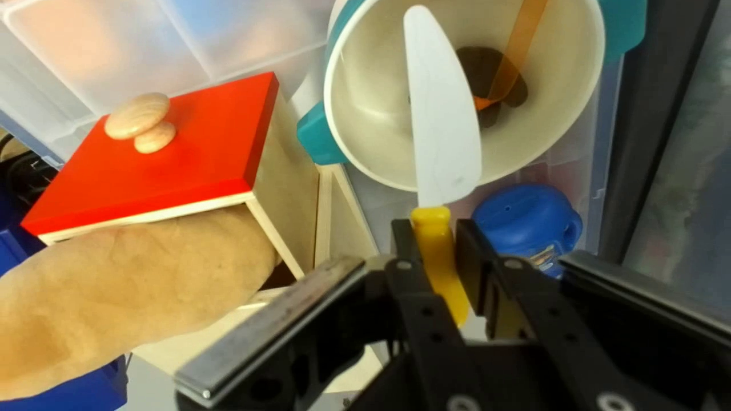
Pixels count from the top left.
From where the picture was taken, the dish near x=374, y=128 is about 258mm away.
Ranking point x=329, y=209 and point x=711, y=209 by depth, the farther comes out as point x=711, y=209.
The image puts point x=349, y=146 at a depth of 214mm.
Checking point x=245, y=250 against point x=378, y=137, the farther from the camera turns out to be point x=378, y=137.
The segment joining the dish near x=374, y=128 and point x=538, y=42 has a length of 100mm.
The z-distance from the camera to point x=359, y=44 is 231mm.
The z-distance from the camera to point x=538, y=42 is 210mm.
